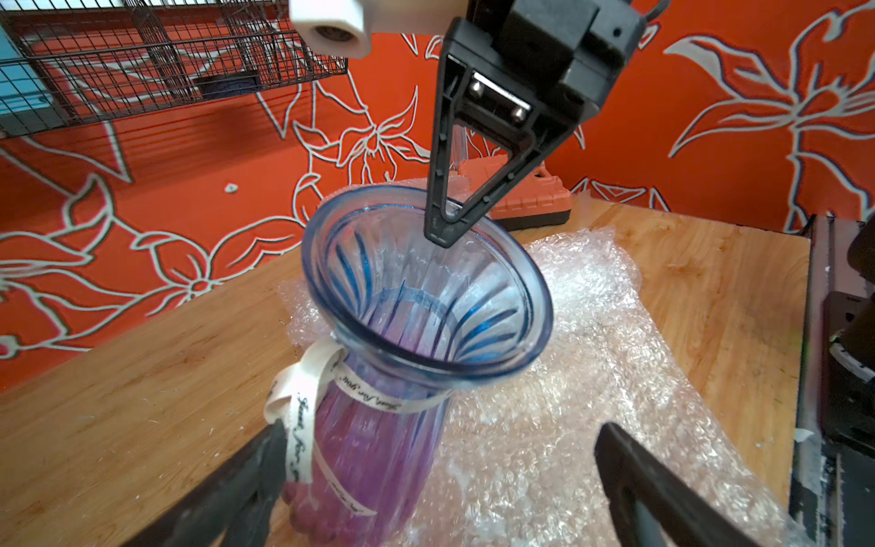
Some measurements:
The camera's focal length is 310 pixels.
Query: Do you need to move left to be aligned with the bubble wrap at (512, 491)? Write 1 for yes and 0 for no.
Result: 0
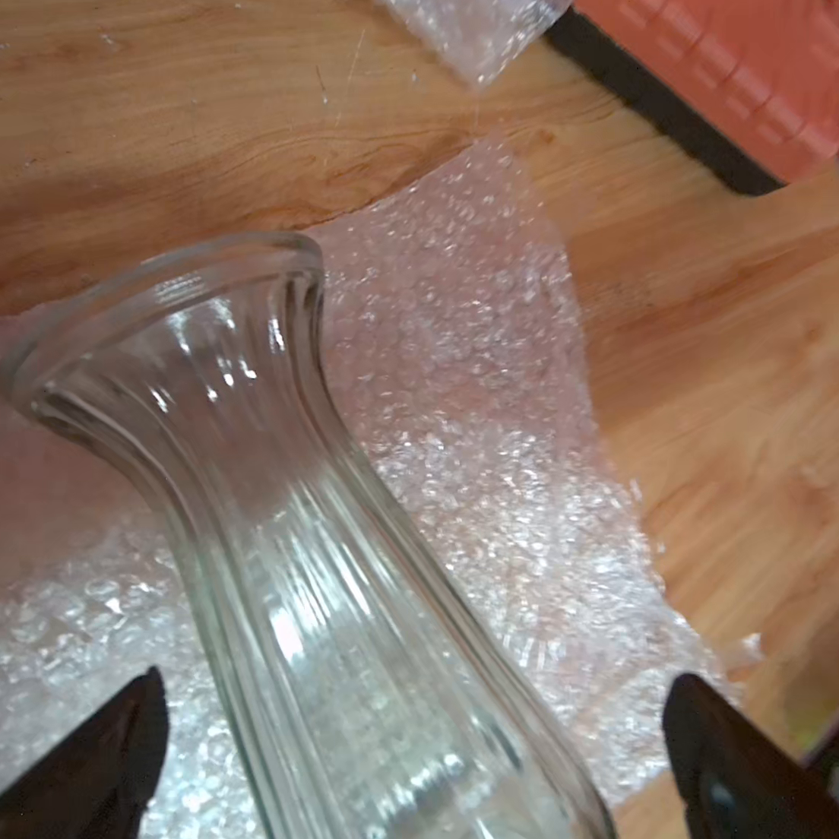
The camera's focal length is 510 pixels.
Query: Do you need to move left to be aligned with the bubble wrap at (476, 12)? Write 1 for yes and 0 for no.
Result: 0
